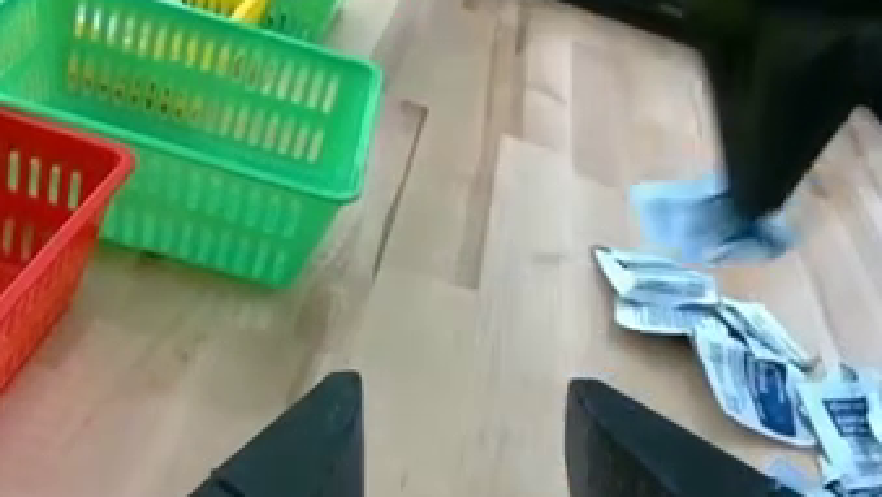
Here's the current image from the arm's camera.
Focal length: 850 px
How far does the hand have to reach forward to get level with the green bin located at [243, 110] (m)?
approx. 0.297 m
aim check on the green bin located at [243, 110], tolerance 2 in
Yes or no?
no
